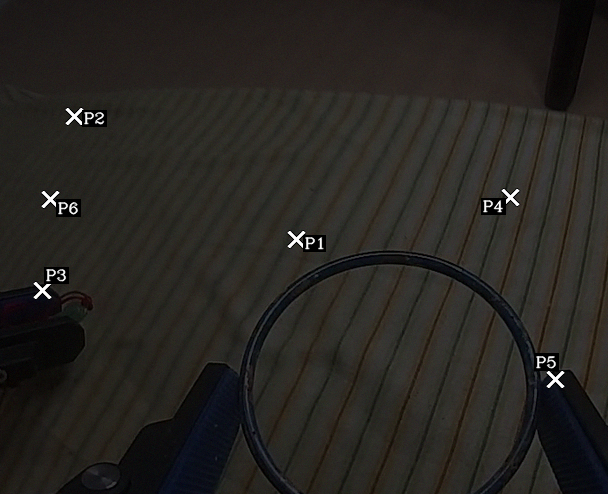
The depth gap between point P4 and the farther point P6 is 0.055 meters.
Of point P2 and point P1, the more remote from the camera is point P2.
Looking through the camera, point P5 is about 0.102 meters away.
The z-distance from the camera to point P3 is 0.190 meters.
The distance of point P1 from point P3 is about 0.105 meters.
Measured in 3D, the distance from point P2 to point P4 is 0.253 meters.
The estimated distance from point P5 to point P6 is 0.254 meters.
